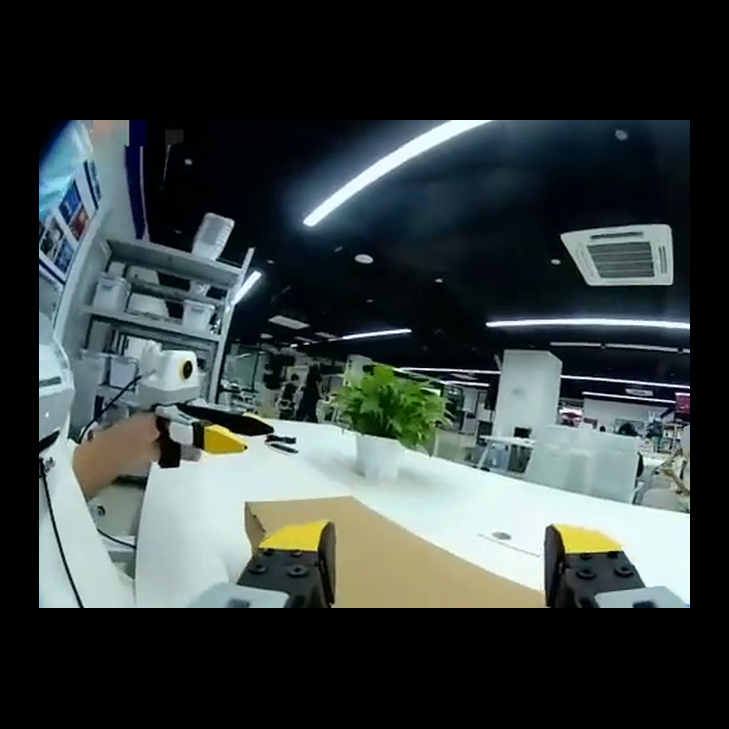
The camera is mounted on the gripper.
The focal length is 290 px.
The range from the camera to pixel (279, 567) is 72 millimeters.
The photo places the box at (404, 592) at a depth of 167 millimeters.
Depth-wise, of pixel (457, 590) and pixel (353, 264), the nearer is pixel (457, 590).
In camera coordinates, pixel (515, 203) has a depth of 1823 millimeters.
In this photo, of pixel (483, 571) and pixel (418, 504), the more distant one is pixel (418, 504).
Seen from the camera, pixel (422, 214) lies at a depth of 2361 millimeters.
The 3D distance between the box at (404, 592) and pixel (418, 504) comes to 499 millimeters.
